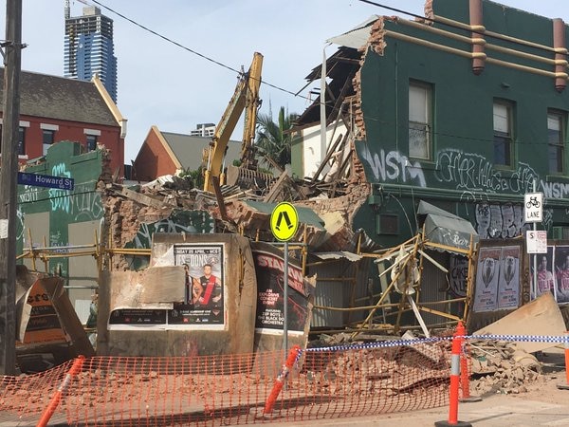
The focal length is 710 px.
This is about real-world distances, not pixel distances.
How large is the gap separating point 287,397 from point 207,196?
7667 mm

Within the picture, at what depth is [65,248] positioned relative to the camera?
531 inches

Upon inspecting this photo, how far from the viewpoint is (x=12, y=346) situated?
10.0 metres

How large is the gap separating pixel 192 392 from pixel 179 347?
6.43ft

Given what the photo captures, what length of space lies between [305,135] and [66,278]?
7.50 m

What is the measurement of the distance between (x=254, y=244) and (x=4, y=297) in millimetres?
4235

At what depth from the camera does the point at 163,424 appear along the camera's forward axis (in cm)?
877

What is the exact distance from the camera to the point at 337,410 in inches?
387

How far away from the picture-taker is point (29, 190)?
20.0 m

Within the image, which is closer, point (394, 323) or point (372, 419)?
point (372, 419)

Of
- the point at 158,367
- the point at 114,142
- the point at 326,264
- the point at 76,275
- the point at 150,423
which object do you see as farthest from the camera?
the point at 114,142

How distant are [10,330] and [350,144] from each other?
944 centimetres

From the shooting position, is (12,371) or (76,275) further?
(76,275)

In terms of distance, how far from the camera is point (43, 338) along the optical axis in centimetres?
1172

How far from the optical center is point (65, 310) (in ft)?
39.4

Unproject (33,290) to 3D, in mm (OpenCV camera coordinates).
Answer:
(-4044, 1246, 11516)

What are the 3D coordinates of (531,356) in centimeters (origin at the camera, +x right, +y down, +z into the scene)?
(446, 258, 1289)

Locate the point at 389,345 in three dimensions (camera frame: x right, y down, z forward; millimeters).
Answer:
(1584, 2000, 10797)

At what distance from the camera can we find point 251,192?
701 inches

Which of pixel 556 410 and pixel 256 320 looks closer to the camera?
pixel 556 410

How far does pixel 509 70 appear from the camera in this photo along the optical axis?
65.0ft

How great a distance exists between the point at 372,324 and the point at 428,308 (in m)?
1.27

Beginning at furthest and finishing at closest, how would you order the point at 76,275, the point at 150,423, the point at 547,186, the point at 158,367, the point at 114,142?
1. the point at 114,142
2. the point at 547,186
3. the point at 76,275
4. the point at 158,367
5. the point at 150,423
